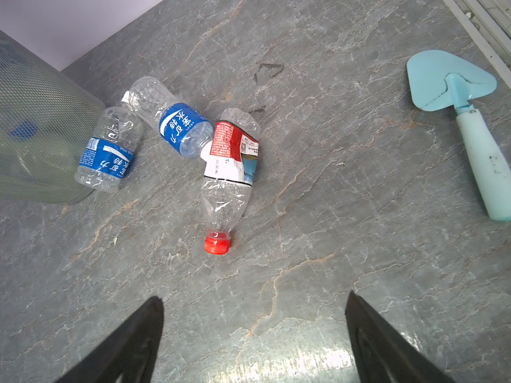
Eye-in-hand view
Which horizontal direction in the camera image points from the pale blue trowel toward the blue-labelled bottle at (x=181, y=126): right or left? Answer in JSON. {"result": "left"}
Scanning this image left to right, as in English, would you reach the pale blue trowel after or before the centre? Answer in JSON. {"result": "after"}
